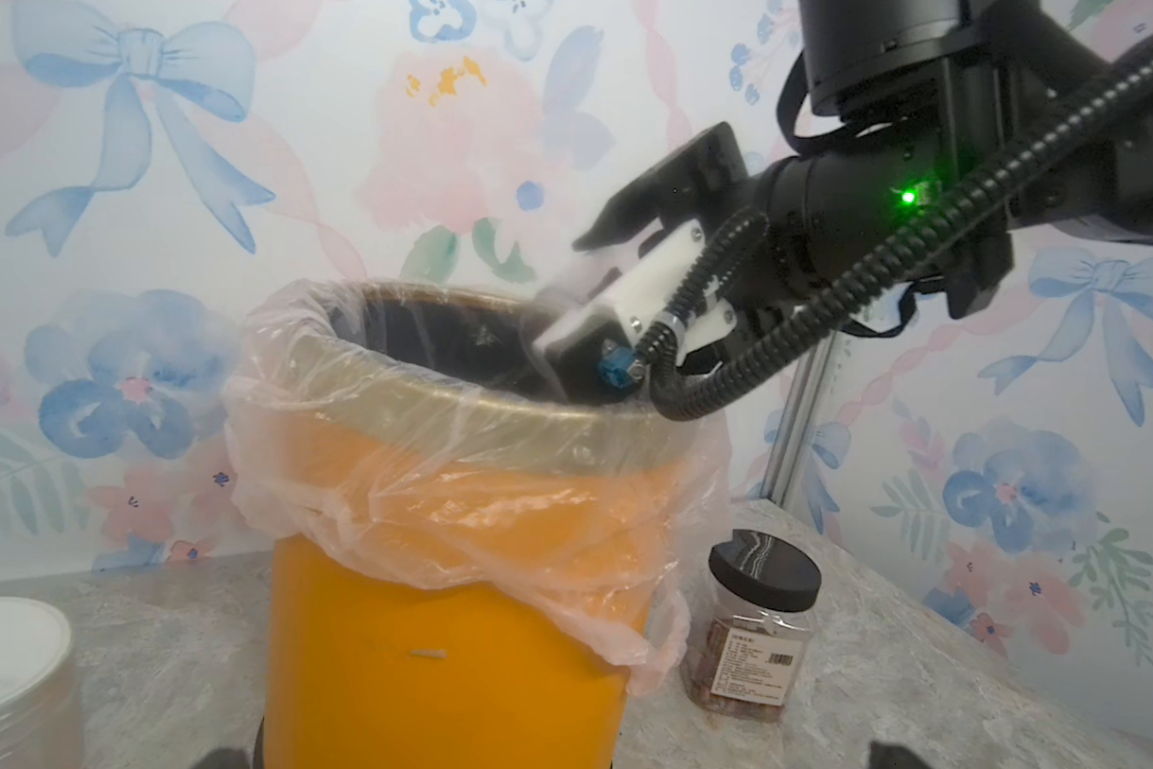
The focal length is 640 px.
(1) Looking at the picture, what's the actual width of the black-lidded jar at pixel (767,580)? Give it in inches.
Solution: About 3 in, judging by the image.
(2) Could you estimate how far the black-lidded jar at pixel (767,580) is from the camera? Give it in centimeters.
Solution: I'd say 47 cm.
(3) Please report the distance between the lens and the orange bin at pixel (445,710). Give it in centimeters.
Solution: The depth is 29 cm.
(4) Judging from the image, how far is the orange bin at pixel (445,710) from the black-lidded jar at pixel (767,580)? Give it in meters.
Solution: 0.27 m
